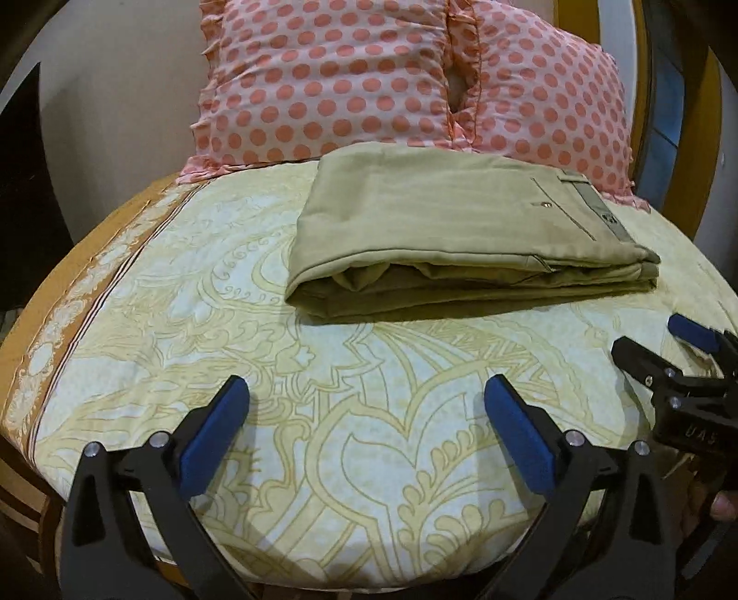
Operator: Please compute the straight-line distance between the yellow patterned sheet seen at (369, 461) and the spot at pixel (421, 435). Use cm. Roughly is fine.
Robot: 2
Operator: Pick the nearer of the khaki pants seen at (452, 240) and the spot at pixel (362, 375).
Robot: spot at pixel (362, 375)
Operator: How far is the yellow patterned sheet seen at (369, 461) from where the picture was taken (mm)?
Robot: 89
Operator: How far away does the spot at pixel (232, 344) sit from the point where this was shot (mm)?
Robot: 124
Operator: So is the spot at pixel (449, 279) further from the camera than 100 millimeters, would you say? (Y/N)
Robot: Y
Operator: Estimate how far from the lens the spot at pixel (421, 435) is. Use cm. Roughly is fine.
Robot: 10
